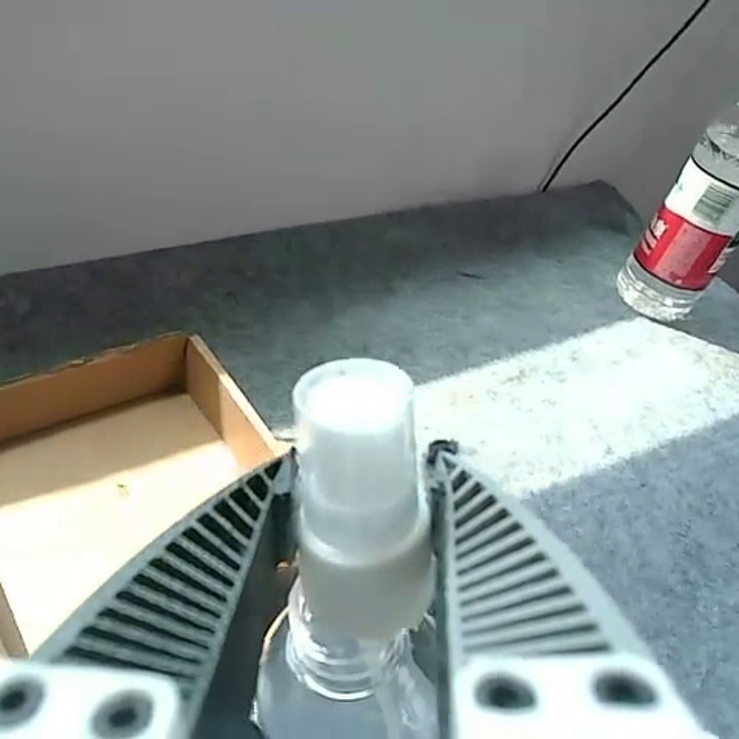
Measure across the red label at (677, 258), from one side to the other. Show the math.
Real size: about 4.9 cm
Opposite edges: (667, 282), (692, 225)
Size in the image = sqrt((692 - 667)^2 + (282 - 225)^2) = 62 px
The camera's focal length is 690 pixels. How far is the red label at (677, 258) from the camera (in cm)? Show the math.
Distance = focal length * real size / size in the image = 690 * 4.9 / 62 = 54.5 cm
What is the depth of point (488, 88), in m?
0.57
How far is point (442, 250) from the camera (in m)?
0.59
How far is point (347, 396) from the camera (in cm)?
12.2
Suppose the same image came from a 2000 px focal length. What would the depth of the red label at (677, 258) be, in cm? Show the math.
Distance = focal length * real size / size in the image = 2000 * 4.9 / 62 = 158.1 cm
